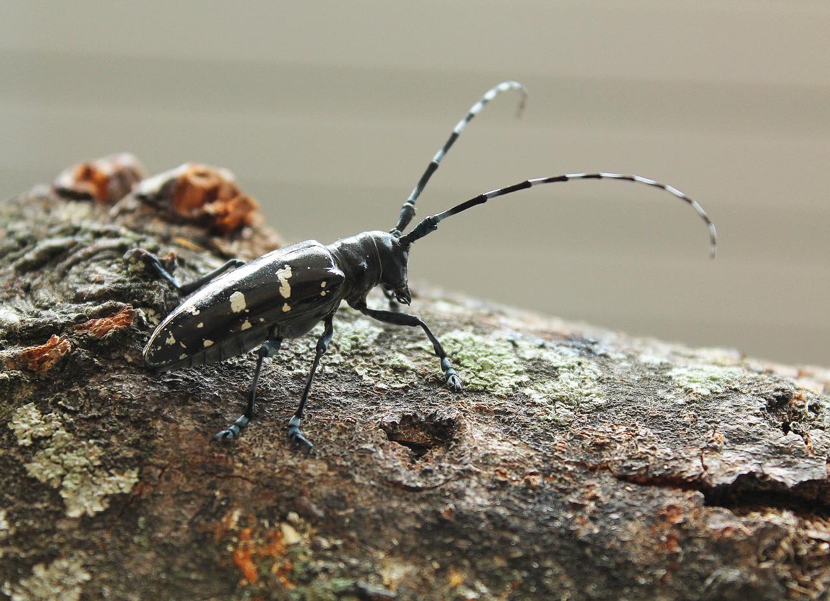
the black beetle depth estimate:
82 millimetres
